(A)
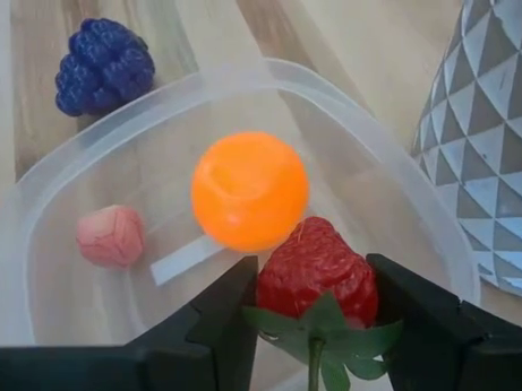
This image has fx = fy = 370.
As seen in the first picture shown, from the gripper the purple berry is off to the left.
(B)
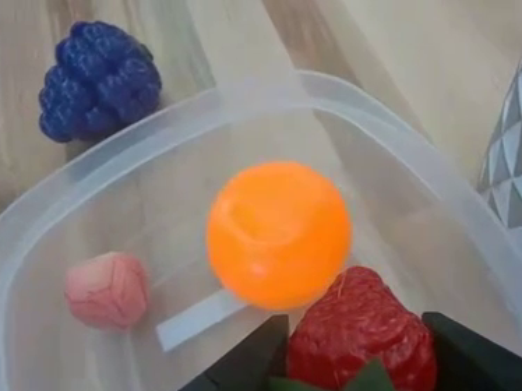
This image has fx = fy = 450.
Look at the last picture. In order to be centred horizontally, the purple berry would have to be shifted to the right.
